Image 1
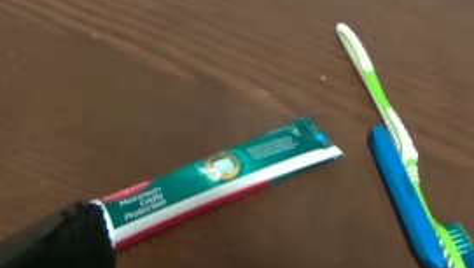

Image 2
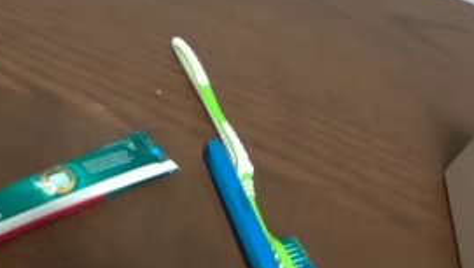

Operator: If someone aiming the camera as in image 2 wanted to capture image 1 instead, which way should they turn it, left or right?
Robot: left
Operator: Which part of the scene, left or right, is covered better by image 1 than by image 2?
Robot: left
